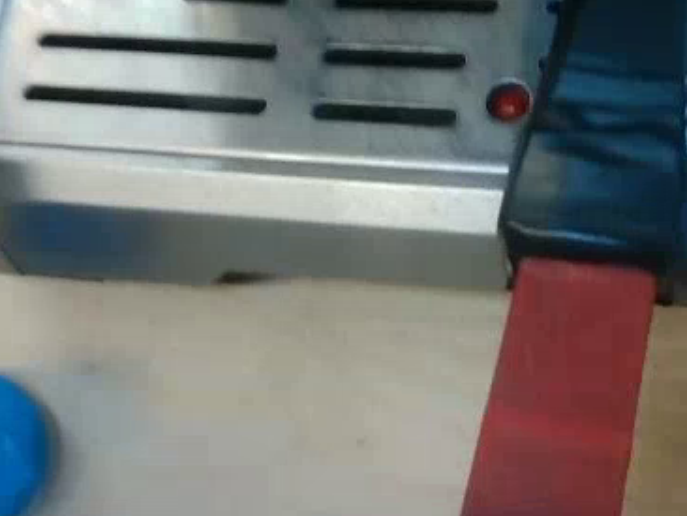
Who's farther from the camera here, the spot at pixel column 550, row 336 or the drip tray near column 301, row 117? The drip tray near column 301, row 117, it's more distant.
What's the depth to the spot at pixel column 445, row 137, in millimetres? It's 282 mm away.
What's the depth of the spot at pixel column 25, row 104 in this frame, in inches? Maybe 12.4 in.
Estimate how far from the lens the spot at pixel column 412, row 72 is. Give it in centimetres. Around 29.1 cm.
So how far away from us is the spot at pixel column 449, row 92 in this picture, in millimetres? It's roughly 286 mm from the lens.
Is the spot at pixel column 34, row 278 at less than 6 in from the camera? No.
